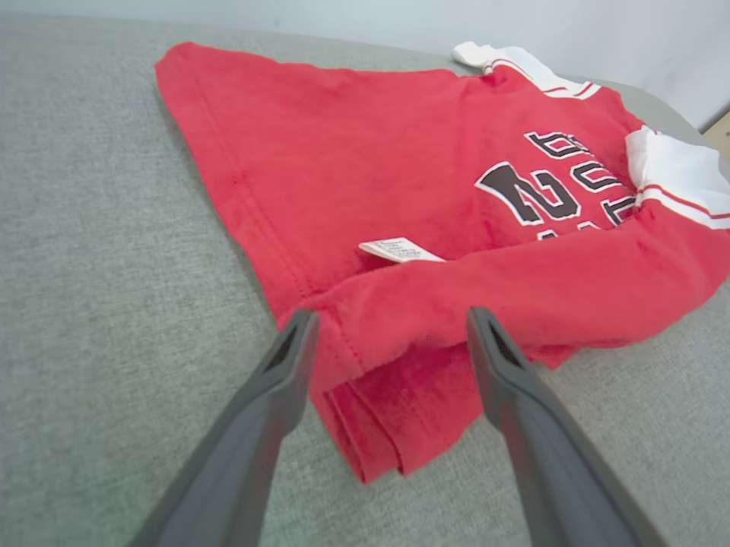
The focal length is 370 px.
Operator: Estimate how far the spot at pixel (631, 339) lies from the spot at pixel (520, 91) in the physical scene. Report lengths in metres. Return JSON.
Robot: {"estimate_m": 0.223}
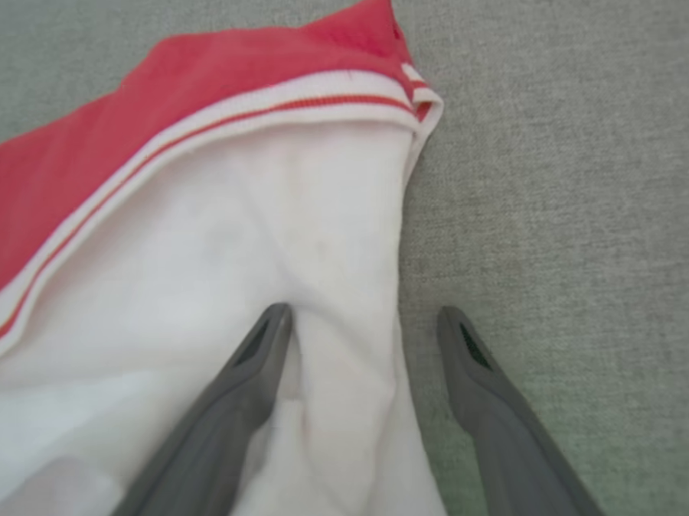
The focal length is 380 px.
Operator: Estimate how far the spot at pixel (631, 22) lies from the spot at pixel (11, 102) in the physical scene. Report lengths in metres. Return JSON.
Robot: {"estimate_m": 0.232}
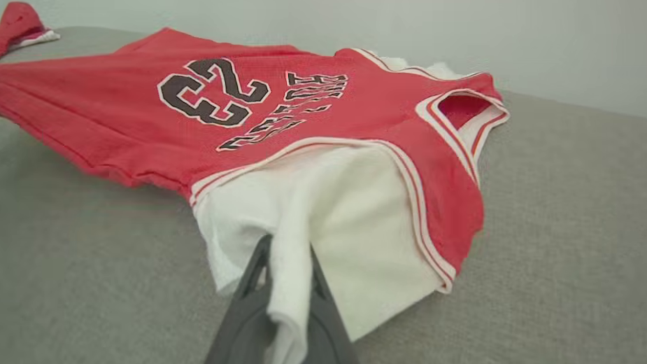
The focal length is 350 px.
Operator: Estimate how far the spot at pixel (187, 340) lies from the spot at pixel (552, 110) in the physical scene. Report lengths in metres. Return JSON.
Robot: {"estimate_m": 0.388}
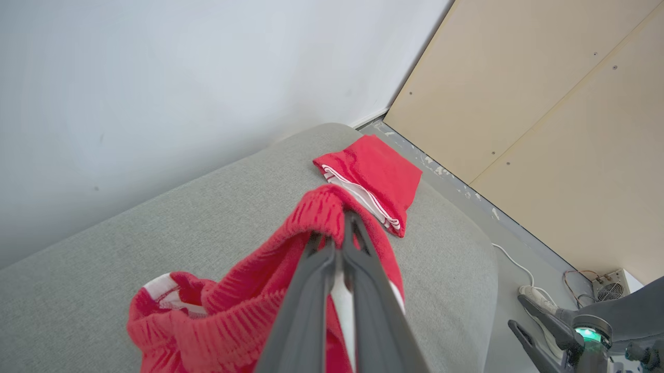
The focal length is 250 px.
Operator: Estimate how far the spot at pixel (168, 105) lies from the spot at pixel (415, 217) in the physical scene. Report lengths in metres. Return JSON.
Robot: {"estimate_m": 0.476}
